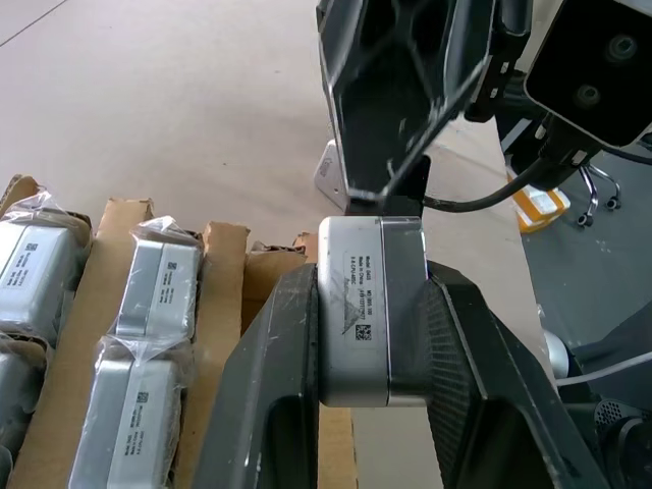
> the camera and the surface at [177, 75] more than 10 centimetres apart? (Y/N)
Y.
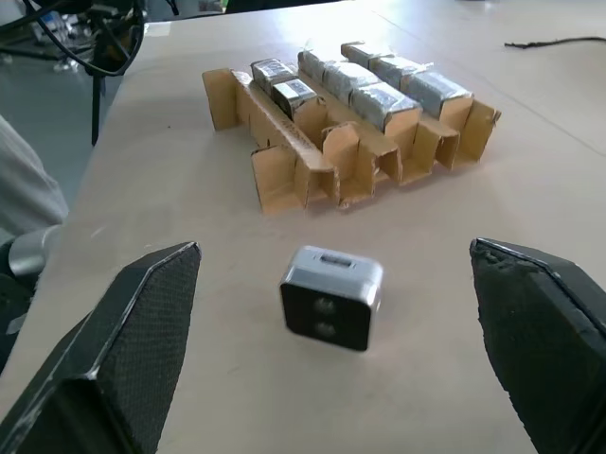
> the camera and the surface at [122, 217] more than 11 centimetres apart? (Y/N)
Y.
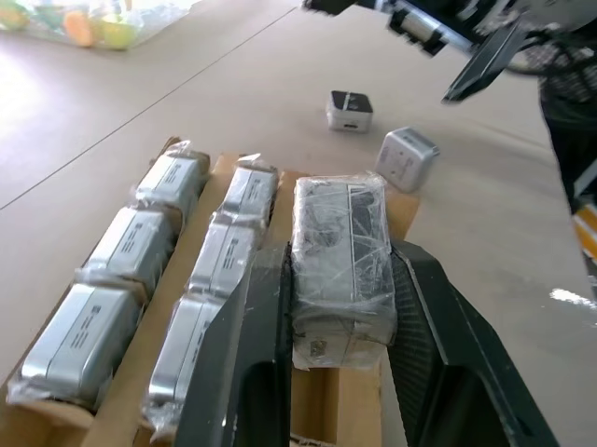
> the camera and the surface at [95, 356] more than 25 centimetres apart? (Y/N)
N.
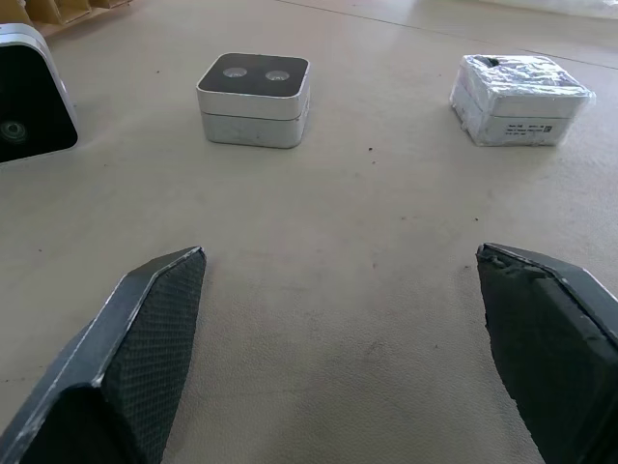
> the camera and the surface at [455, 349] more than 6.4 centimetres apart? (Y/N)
Y.
